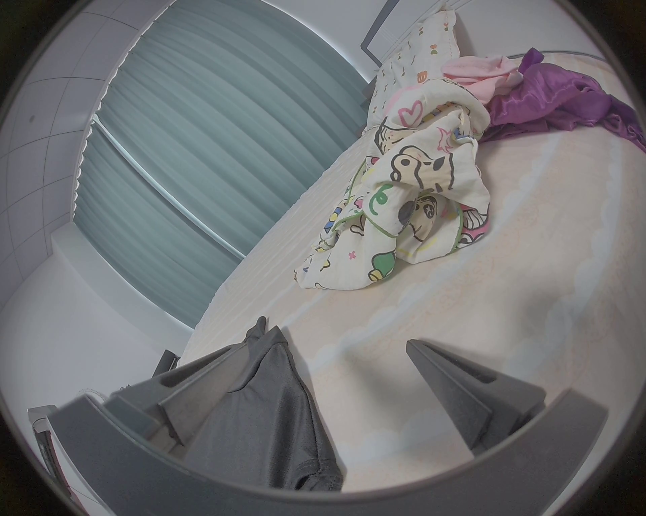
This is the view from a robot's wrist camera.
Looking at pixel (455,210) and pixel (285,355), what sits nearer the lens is pixel (455,210).
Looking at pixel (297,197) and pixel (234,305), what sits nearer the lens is pixel (234,305).
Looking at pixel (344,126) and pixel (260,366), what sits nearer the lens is pixel (260,366).
